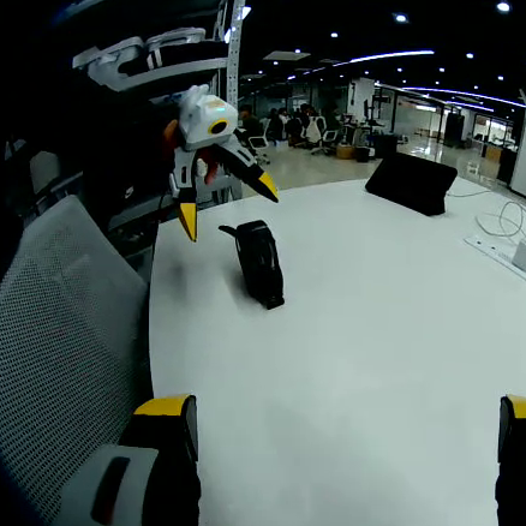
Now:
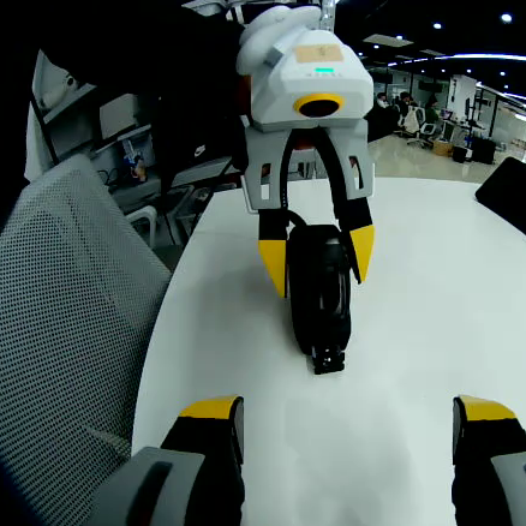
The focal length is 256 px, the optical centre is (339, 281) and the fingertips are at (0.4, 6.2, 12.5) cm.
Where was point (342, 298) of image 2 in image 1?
[273, 257]
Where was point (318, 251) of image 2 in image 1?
[254, 234]
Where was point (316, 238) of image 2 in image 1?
[249, 229]
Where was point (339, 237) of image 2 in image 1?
[264, 224]
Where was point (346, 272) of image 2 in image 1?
[272, 242]
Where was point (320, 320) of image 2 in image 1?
[263, 274]
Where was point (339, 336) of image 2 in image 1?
[277, 281]
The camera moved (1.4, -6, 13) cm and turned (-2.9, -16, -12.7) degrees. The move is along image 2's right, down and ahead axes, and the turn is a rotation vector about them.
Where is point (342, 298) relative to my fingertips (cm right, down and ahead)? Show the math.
Same point in image 1: (273, 257)
Lens distortion: small
With the camera's turn undone = (273, 257) rotated by (2.9, 16, 12.7) degrees = (353, 239)
Parallax in y = 239 − 298 = -59 px
Pixels from centre = 239 − 281 = -42 px
Depth = (focal length × move down − pixels from centre × move ahead) / parallax = (256 × (-6) − (-42) × 13) / (-59) = (-1536 − (-546)) / (-59) = -990 / (-59) = 16.8 cm
Right of the camera = (x − centre x) × depth / focal length = (342 − 339) × 16.8 / 256 = 0.2 cm
Down from the camera = (y − centre y) × depth / focal length = (298 − 281) × 16.8 / 256 = 1.1 cm
Offset = (right, down, depth) − fingertips = (0.2, 1.1, 16.8) − (0.4, 6.2, 12.5) = (-0.2, -5.1, 4.3) cm
Would the fingertips close on that exact spot? no
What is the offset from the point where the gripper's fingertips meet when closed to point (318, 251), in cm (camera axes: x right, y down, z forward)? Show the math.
Same point in image 1: (254, 234)
Lens distortion: too large to triangulate
Depth by eye ≈ 17.2 cm
Right of the camera = (x − centre x) × depth / focal length = (318 − 339) × 17.2 / 256 = -1.4 cm
Down from the camera = (y − centre y) × depth / focal length = (251 − 281) × 17.2 / 256 = -2.0 cm
Offset = (right, down, depth) − fingertips = (-1.4, -2.0, 17.2) − (0.4, 6.2, 12.5) = (-1.8, -8.2, 4.7) cm
Would the fingertips close on that exact spot? no
